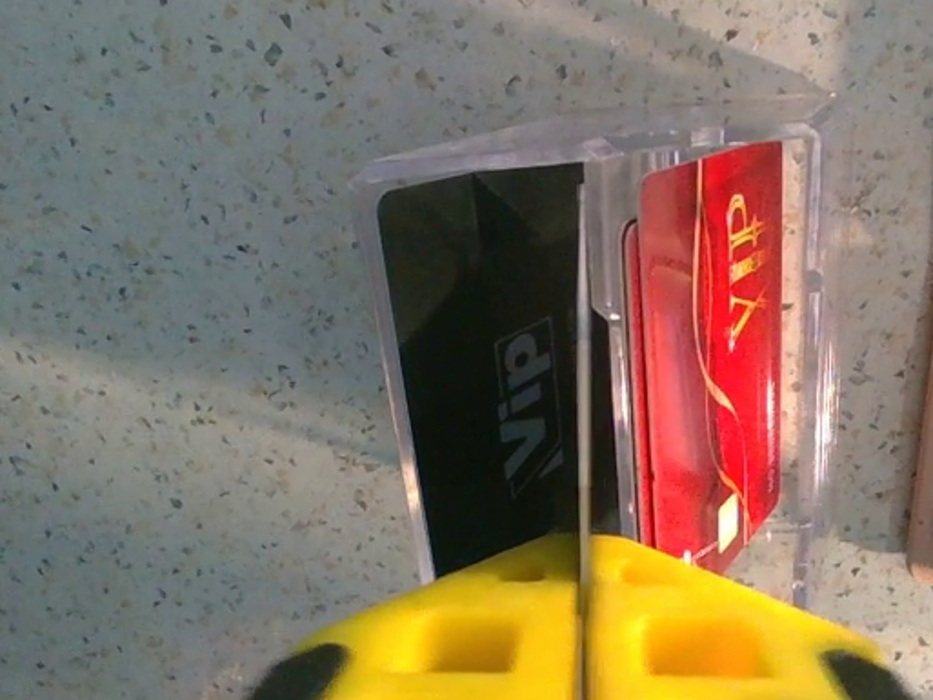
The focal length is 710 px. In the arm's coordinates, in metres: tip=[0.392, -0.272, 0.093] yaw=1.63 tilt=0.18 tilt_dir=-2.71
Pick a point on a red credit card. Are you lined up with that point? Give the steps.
Red credit card: pixel (712, 351)
Spot straight below the gripper: (593, 497)
Offset right in the picture ≈ 0.019 m
Offset up in the picture ≈ 0.017 m
Picture right, in the arm's axes = (cos(yaw), sin(yaw)) = (cos(1.63), sin(1.63)) = (-0.059, 0.998)
Picture up, in the arm's axes = (-sin(yaw), cos(yaw)) = (-0.998, -0.059)
Move = offset right × picture right + offset up × picture up = 0.019 × (-0.059, 0.998) + 0.017 × (-0.998, -0.059) = (-0.018, 0.018) m
Target = tip + move = (0.392, -0.272) + (-0.018, 0.018) = (0.374, -0.254) m
Distance to move = √((-0.018)² + 0.018²) = 0.025 m
Lined up (within 0.02 m)? 0.025 ≥ 0.02, so no
